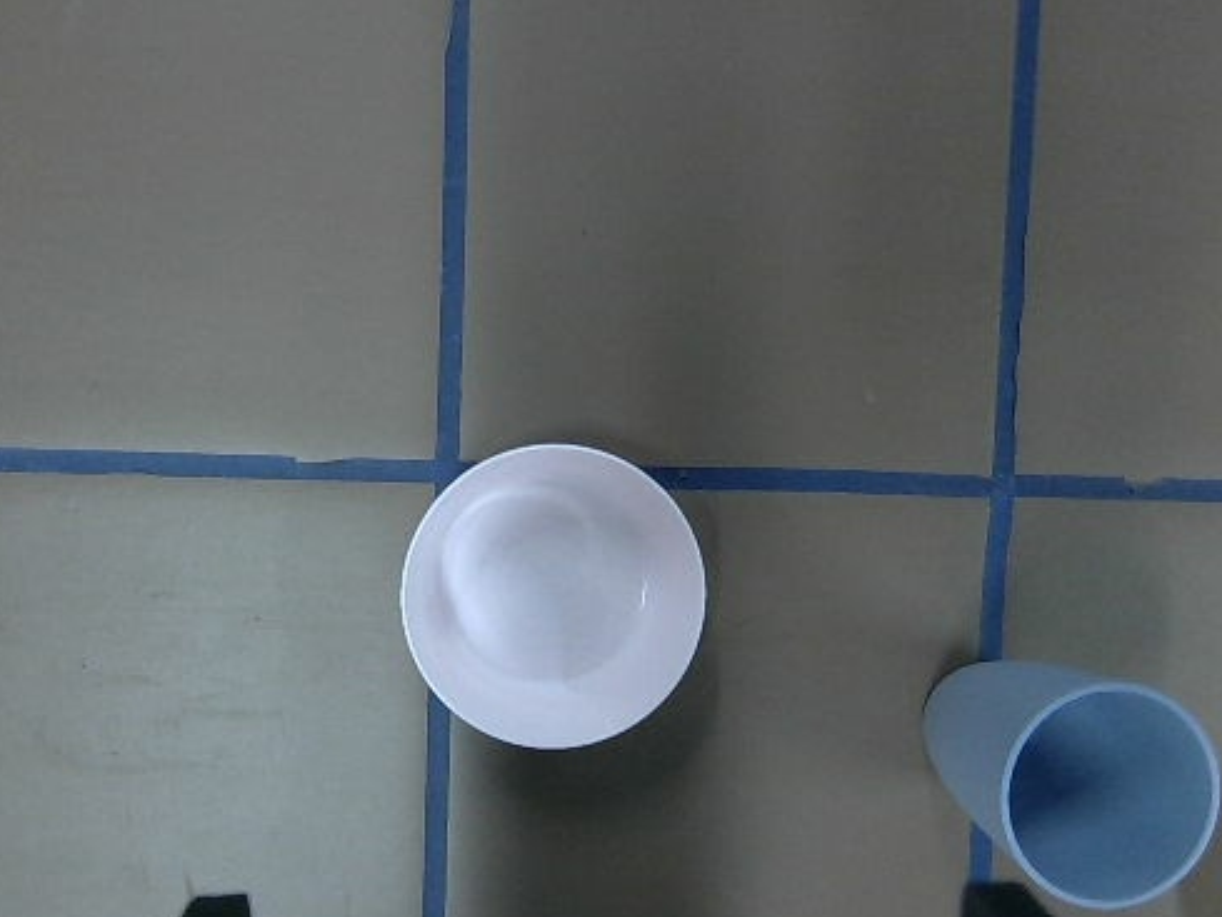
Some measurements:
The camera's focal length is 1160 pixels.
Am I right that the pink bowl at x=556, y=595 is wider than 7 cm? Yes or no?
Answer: Yes.
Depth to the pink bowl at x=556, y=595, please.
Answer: About 49.5 cm.
